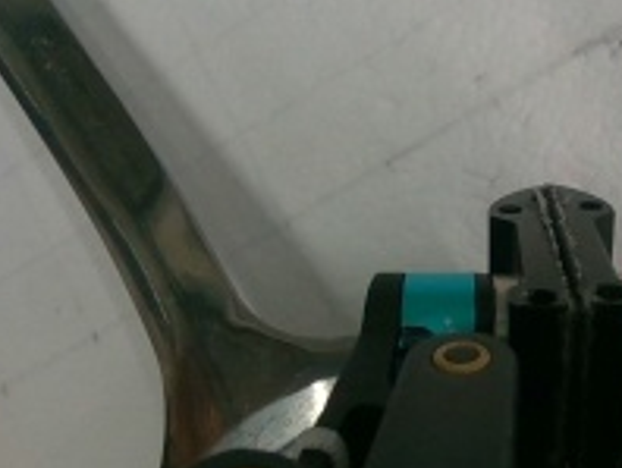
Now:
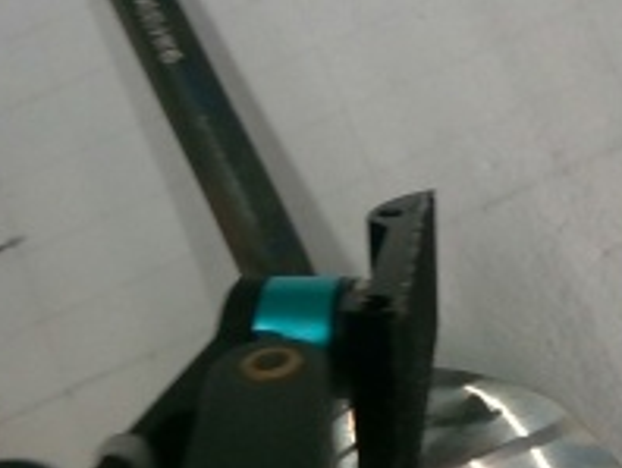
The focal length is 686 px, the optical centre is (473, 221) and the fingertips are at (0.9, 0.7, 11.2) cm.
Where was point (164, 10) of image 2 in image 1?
out of view
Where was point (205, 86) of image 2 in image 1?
[32, 12]
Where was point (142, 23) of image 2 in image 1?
out of view
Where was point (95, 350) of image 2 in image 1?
out of view
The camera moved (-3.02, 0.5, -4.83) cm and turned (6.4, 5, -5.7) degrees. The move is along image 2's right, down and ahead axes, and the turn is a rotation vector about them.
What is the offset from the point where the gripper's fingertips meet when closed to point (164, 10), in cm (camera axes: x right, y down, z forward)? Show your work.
In image 1: out of view, so can't triangulate
Depth by eye ~ 17.6 cm
Right of the camera = (x - centre x) * depth / focal length = (164 - 473) * 17.6 / 686 = -7.9 cm
Down from the camera = (y - centre y) * depth / focal length = (10 - 221) * 17.6 / 686 = -5.4 cm
From the fingertips = (right, down, depth) - fingertips = (-7.9, -5.4, 17.6) - (0.9, 0.7, 11.2) = (-8.8, -6.1, 6.4) cm
Would closing now pinch that exact spot? no
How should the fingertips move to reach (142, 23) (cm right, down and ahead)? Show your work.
In image 1: out of view, so can't triangulate
Depth by eye ~ 17.6 cm
Right of the camera = (x - centre x) * depth / focal length = (142 - 473) * 17.6 / 686 = -8.5 cm
Down from the camera = (y - centre y) * depth / focal length = (23 - 221) * 17.6 / 686 = -5.1 cm
From the fingertips = (right, down, depth) - fingertips = (-8.5, -5.1, 17.6) - (0.9, 0.7, 11.2) = (-9.4, -5.8, 6.4) cm
Would closing now pinch that exact spot? no
